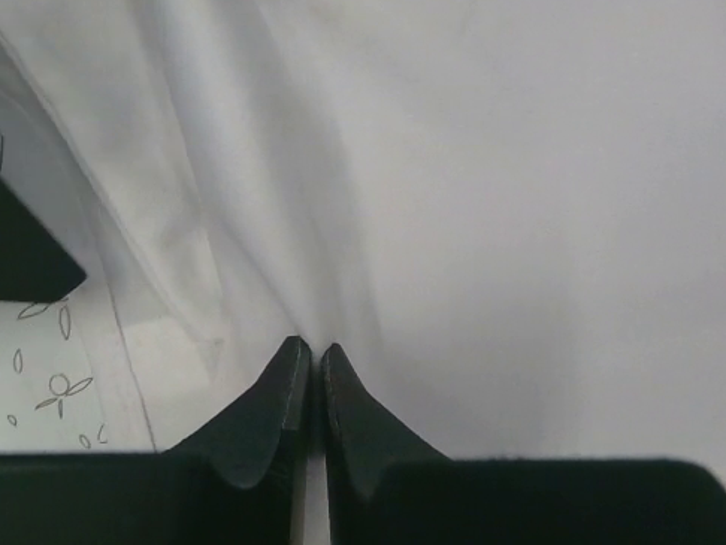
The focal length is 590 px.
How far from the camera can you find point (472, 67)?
18.4cm

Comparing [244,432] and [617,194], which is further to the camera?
[617,194]

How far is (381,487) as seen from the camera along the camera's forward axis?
0.035 metres

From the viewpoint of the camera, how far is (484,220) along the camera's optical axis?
18.8 cm

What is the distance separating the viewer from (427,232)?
186 mm

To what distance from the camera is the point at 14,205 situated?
0.128 m

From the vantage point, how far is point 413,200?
0.185 m

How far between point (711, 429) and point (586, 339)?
1.97 inches

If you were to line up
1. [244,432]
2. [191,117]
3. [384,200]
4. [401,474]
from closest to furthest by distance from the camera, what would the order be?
[401,474] → [244,432] → [191,117] → [384,200]

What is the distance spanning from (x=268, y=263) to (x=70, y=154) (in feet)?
0.240

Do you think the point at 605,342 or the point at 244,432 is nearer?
the point at 244,432

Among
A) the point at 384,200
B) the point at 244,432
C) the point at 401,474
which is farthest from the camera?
the point at 384,200

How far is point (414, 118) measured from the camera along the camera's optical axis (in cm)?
18.4

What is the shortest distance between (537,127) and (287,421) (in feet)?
0.448

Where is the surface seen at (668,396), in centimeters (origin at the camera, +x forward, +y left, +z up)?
(19.4, -9.8, -4.0)

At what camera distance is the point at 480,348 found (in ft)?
0.618

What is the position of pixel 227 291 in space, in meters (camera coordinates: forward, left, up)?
(0.174, 0.041, -0.006)

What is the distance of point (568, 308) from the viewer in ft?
0.628

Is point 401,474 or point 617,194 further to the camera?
point 617,194

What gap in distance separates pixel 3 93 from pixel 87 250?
54mm

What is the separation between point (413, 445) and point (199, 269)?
112mm

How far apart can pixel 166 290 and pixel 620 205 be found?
14.5 centimetres

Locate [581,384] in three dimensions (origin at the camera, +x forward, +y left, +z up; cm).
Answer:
(19.2, -7.0, -3.6)
